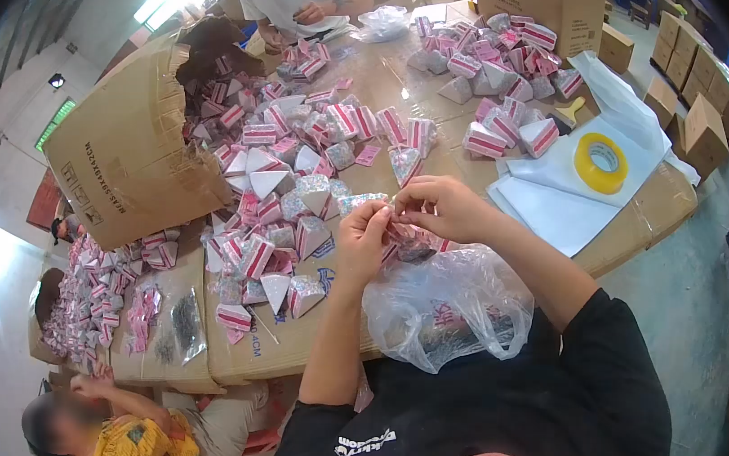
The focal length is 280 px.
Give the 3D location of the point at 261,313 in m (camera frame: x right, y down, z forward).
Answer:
(-0.245, 0.202, 0.606)

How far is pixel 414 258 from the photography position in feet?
1.652

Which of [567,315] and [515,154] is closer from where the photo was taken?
[567,315]

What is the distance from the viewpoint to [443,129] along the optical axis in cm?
63.4

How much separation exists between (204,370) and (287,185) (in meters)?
0.551

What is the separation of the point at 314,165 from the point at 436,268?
0.369 m

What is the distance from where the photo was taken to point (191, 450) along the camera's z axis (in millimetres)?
534

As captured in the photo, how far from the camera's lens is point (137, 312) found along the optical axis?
74.3 centimetres

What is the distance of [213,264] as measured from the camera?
25.28 inches

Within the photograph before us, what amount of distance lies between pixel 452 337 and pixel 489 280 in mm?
115

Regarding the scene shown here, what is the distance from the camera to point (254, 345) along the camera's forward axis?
1.881 feet

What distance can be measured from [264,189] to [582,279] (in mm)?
617

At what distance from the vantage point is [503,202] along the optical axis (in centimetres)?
49.8

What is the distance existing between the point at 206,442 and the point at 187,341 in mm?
398

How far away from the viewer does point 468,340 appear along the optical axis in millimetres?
396

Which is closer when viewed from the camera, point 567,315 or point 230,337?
point 567,315

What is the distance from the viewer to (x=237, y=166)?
60.1 centimetres

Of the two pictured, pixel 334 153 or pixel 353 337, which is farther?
pixel 334 153

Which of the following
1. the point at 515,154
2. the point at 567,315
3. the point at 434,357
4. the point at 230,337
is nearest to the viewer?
the point at 567,315

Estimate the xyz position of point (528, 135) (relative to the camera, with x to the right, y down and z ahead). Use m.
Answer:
(0.339, -0.197, 0.478)

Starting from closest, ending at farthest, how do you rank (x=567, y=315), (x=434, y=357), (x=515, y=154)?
1. (x=567, y=315)
2. (x=434, y=357)
3. (x=515, y=154)

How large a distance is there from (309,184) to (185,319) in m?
0.565

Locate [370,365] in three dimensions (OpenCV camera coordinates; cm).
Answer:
(1.8, 36.2, 66.9)
